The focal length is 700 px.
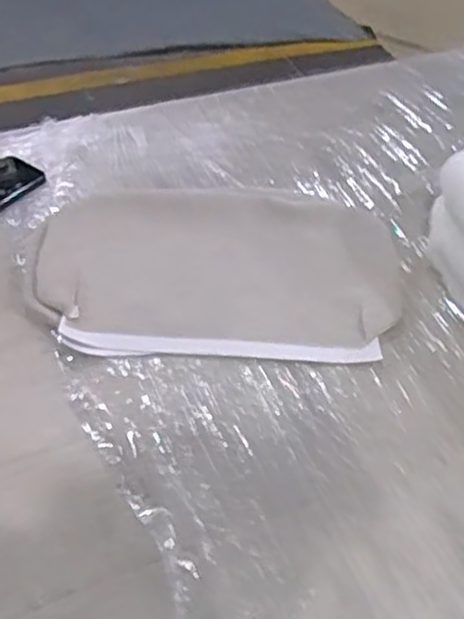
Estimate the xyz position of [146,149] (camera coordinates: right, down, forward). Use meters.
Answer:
(-0.136, -0.255, 1.106)

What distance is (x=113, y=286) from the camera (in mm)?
861

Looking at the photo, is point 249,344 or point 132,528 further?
point 249,344

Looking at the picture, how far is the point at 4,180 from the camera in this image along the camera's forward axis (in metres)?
0.991

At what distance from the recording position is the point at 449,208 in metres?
0.861

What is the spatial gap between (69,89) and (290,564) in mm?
2365

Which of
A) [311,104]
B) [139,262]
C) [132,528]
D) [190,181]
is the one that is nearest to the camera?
[132,528]

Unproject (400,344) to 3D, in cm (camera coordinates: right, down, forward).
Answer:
(20.2, 4.1, 84.9)

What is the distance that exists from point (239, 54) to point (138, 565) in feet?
7.932

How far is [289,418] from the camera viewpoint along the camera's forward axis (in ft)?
2.554

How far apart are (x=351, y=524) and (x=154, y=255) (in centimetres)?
39.6

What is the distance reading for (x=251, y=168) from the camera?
109.8 centimetres

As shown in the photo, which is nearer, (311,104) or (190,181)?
(190,181)

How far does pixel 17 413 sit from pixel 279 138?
2.101ft

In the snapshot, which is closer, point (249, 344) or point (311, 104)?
point (249, 344)

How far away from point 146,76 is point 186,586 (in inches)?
95.67

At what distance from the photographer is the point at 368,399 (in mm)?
803

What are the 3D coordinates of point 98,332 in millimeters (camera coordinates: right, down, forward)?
(-158, 28, 833)

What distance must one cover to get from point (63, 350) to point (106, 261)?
0.431 feet

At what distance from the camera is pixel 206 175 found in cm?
107.9

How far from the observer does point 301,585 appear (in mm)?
658

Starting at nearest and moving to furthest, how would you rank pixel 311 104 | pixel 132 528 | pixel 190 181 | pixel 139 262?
1. pixel 132 528
2. pixel 139 262
3. pixel 190 181
4. pixel 311 104

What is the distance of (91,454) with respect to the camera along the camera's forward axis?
73.2cm
